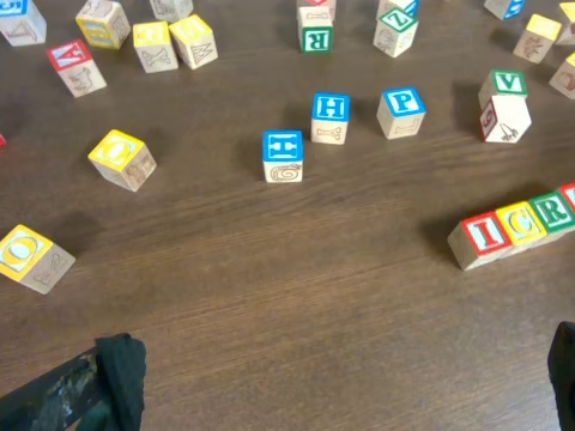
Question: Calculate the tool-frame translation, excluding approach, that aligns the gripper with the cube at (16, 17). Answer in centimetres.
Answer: left by 29.1 centimetres and up by 8.1 centimetres

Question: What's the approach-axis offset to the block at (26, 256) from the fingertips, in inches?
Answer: 5.5 inches

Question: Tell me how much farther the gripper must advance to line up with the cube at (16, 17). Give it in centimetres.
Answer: 32.4 centimetres

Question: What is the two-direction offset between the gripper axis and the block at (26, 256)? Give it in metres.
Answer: left by 0.197 metres and down by 0.060 metres

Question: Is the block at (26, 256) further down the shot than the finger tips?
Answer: no

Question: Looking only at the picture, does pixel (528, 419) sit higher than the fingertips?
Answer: no

